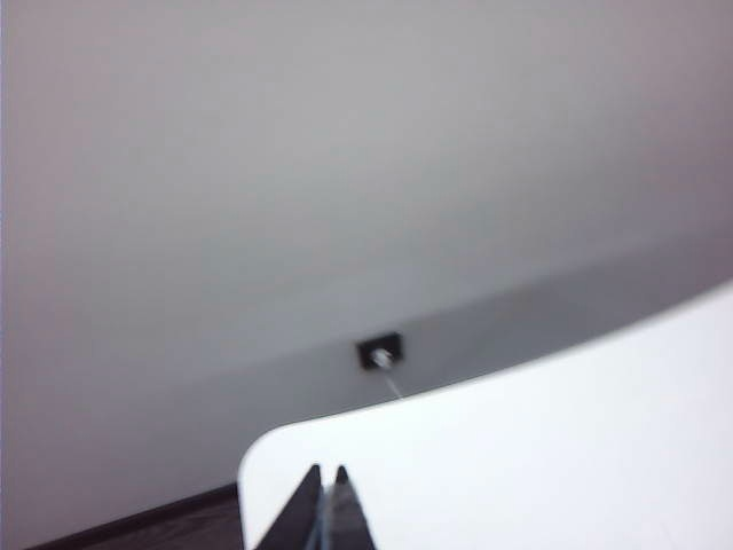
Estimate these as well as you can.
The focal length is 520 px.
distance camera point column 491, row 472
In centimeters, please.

approx. 48.4 cm

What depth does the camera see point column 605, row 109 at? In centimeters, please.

approx. 80.7 cm

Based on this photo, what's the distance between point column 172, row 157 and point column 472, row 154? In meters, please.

approx. 0.425 m

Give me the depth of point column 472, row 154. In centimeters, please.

approx. 78.7 cm

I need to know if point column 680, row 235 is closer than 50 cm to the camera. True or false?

false

